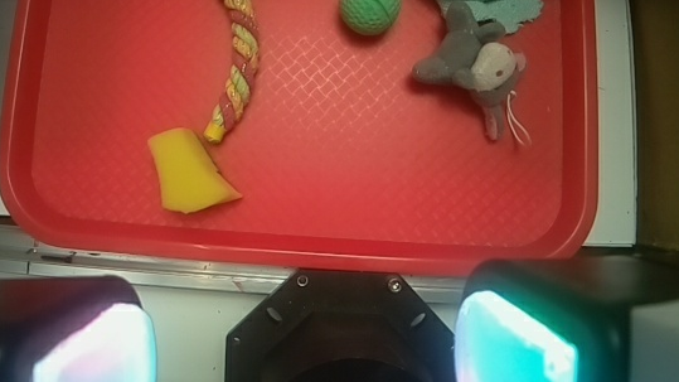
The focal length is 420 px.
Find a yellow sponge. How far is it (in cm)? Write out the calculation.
Location: (190, 172)
Edge pixels: (178, 129), (203, 208)
Span in the image = sqrt((203 - 178)**2 + (208 - 129)**2) = 83 px
Actual span ~ 5.2 cm
Depth = focal length * actual span / span in the image = 420 * 5.2 / 83 = 26.3 cm
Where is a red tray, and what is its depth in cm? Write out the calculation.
Location: (313, 204)
Edge pixels: (14, 35), (595, 74)
Span in the image = sqrt((595 - 14)**2 + (74 - 35)**2) = 582 px
Actual span ~ 40.8 cm
Depth = focal length * actual span / span in the image = 420 * 40.8 / 582 = 29.4 cm
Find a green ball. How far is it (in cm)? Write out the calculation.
Location: (369, 4)
Edge pixels: (340, 3), (401, 3)
Span in the image = 401 - 340 = 61 px
Actual span ~ 3.9 cm
Depth = focal length * actual span / span in the image = 420 * 3.9 / 61 = 26.9 cm
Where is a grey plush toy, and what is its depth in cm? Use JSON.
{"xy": [470, 63], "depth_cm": 25.8}
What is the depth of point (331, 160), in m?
0.28
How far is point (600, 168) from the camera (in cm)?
28.4
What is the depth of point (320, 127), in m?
0.29
